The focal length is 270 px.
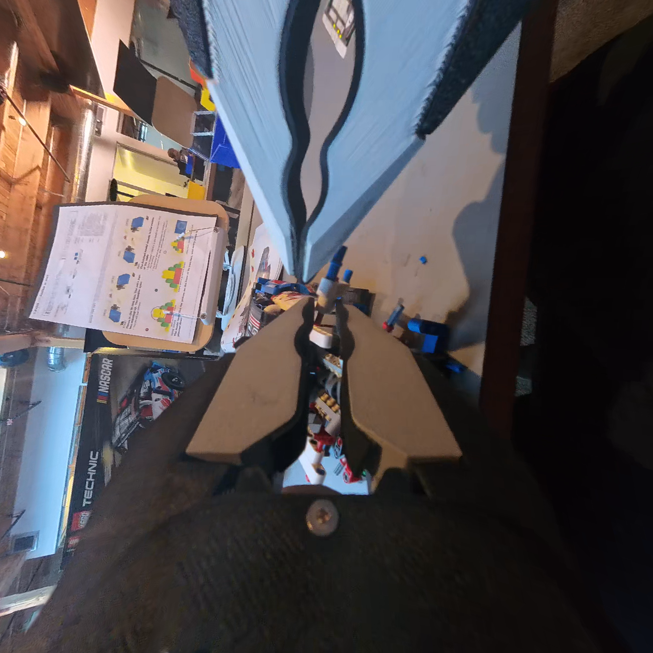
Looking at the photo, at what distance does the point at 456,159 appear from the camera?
0.539ft

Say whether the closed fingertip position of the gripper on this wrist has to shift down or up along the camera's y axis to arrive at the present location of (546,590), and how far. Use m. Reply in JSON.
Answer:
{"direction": "down", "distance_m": 0.056}

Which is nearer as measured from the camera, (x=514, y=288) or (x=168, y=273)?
(x=514, y=288)

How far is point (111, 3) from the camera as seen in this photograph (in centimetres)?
457.9

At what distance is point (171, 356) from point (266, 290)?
44.5 centimetres

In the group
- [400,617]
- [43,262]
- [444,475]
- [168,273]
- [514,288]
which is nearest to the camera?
[400,617]

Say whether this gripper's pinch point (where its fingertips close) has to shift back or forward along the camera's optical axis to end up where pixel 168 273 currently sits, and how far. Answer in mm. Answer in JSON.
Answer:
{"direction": "forward", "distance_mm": 446}

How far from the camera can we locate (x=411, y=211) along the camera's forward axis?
0.627ft

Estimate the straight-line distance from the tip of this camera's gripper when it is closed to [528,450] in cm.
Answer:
18.7

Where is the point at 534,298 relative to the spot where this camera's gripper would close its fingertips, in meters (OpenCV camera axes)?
(0.154, -0.006, 0.050)

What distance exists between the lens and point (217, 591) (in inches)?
1.64

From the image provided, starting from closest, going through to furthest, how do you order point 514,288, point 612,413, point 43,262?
point 514,288, point 612,413, point 43,262

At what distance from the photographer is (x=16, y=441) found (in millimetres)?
4985

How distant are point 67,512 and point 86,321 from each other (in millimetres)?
392

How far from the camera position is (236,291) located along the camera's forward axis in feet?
2.243

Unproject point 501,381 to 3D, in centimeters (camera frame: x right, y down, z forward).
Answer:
(8.8, 2.8, 13.8)

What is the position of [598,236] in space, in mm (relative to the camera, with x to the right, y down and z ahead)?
(166, -55, 168)

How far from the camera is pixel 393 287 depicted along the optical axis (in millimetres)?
197

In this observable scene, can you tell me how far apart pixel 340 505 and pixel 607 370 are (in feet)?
0.659

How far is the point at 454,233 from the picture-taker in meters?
0.159

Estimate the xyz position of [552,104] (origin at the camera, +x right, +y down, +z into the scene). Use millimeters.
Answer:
(162, -159, 196)

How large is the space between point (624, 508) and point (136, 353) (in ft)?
2.409

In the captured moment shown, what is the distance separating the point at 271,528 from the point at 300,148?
95 mm

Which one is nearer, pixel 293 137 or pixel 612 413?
pixel 293 137

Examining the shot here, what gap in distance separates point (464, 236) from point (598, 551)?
7.92 inches

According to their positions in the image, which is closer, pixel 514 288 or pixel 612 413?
pixel 514 288

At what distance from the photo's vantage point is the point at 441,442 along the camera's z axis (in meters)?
0.067
